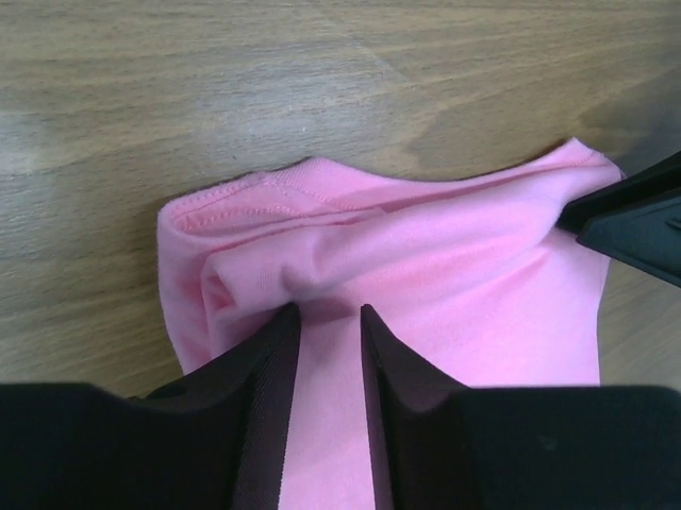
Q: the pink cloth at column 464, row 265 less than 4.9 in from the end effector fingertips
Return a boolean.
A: True
